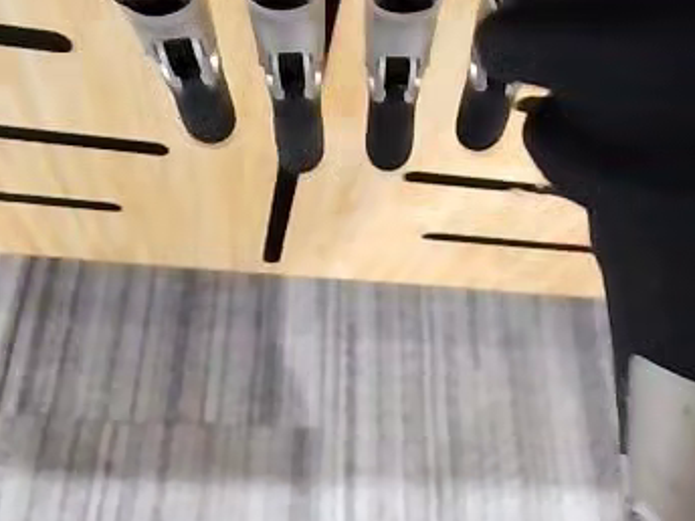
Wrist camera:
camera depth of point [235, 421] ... 63.6 cm
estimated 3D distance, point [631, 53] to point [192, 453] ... 62.8 cm
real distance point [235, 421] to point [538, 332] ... 38.2 cm
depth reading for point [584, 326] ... 76.2 cm
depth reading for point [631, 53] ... 5.6 cm
